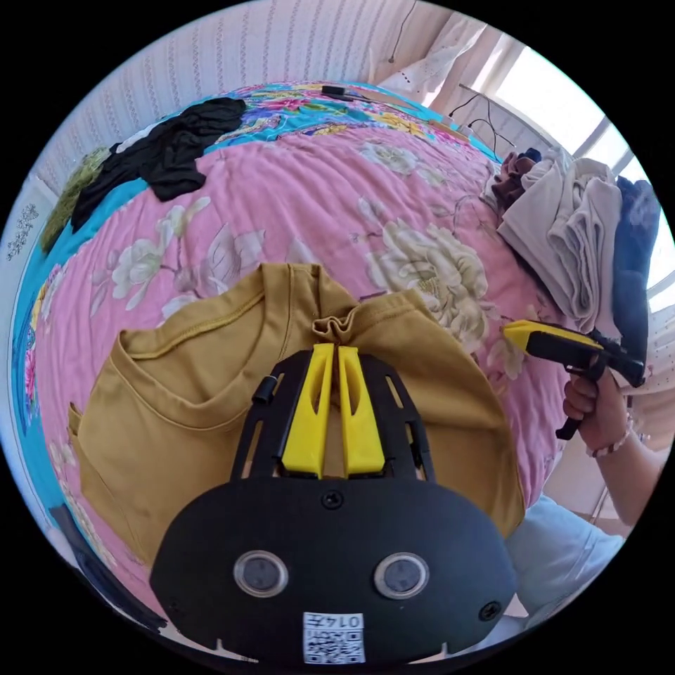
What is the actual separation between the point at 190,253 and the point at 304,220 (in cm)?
14.2

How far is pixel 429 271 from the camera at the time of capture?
0.230 meters

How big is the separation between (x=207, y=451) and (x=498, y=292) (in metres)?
0.416

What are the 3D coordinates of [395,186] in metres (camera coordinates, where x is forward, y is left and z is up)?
(0.248, -0.088, 0.248)

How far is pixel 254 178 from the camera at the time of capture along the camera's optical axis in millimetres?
209

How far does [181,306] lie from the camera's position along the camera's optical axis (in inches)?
6.58

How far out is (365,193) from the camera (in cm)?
23.4

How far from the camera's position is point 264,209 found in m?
0.201

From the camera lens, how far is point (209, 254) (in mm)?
182

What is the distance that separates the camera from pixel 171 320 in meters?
0.153

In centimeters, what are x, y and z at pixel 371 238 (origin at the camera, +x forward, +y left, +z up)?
(22.2, -3.9, 13.0)

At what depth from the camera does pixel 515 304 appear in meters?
0.240

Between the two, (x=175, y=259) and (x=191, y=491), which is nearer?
(x=191, y=491)

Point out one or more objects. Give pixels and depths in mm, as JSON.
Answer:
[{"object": "yellow shirt", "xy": [211, 394], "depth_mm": 149}, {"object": "pink flowery blanket", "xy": [295, 189], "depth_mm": 213}]

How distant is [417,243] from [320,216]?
131 millimetres

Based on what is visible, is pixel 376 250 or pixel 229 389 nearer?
pixel 229 389

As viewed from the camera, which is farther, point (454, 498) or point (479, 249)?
point (479, 249)

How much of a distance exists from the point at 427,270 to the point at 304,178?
216 millimetres
